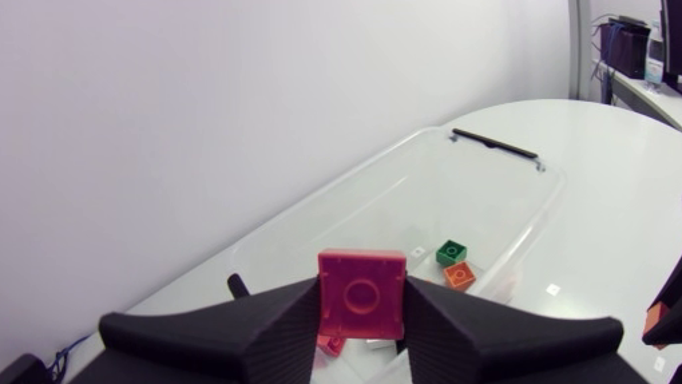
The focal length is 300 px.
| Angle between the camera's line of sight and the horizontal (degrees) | 34° |
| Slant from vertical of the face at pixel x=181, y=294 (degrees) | 90° |
